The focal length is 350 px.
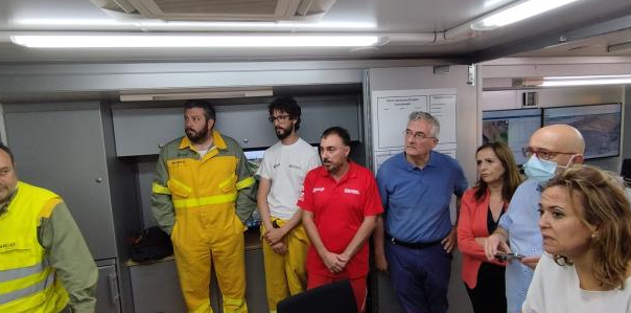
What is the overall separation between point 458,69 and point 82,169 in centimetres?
283

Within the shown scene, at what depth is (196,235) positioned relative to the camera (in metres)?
2.49

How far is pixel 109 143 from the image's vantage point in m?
2.63

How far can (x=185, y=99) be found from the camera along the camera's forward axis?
2.84 meters

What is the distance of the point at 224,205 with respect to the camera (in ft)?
8.29

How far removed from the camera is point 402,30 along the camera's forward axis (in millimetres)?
1846

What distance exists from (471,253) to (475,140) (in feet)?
3.50

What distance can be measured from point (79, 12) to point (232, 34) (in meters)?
0.59

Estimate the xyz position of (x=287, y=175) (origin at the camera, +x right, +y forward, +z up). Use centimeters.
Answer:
(-20, 258, -14)

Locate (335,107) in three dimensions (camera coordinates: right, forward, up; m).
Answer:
(0.18, 3.12, 0.44)

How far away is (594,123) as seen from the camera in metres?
4.40

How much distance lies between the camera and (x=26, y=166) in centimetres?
247

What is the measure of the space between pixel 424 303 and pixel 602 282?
4.65ft

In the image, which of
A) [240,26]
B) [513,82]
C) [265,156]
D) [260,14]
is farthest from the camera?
[513,82]

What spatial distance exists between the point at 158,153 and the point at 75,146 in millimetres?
540

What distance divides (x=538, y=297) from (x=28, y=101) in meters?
3.14

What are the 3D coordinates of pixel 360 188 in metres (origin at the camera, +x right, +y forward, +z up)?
(0.29, 2.24, -0.21)

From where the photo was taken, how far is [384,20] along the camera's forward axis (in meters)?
1.62

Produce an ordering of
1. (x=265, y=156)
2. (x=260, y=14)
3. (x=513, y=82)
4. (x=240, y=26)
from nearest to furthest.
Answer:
(x=260, y=14)
(x=240, y=26)
(x=265, y=156)
(x=513, y=82)

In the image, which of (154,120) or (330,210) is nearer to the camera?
(330,210)

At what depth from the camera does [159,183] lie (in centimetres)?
257

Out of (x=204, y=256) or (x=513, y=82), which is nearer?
(x=204, y=256)

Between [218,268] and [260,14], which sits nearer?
[260,14]
